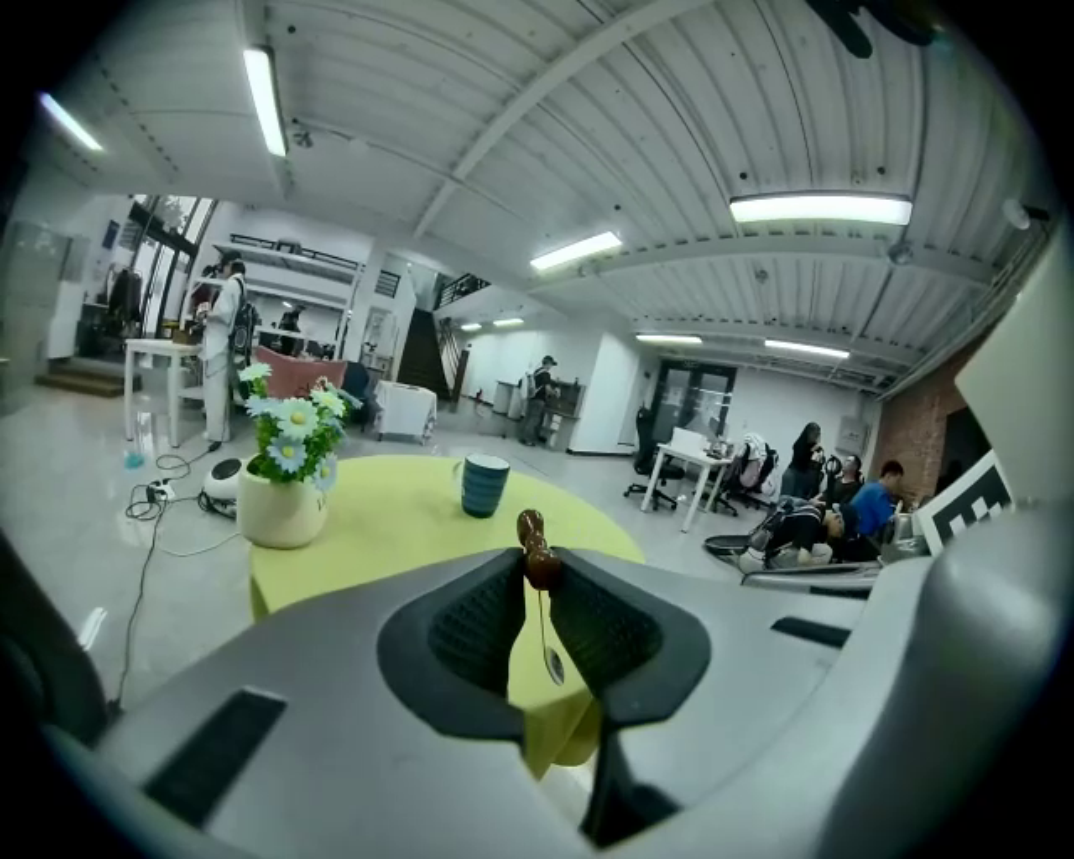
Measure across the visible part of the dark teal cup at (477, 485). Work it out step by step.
Actual size ~ 6.7 cm
Edge pixels: (463, 482), (502, 490)
Size in the image = sqrt((502 - 463)**2 + (490 - 482)**2) = 40 px
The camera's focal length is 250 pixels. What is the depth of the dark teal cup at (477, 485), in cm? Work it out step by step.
Depth = focal length * actual size / size in the image = 250 * 6.7 / 40 = 41.9 cm
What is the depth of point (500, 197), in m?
2.340
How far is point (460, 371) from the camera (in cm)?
541.9
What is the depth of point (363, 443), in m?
2.710
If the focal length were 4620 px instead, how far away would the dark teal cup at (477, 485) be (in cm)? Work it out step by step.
Depth = focal length * actual size / size in the image = 4620 * 6.7 / 40 = 773.9 cm
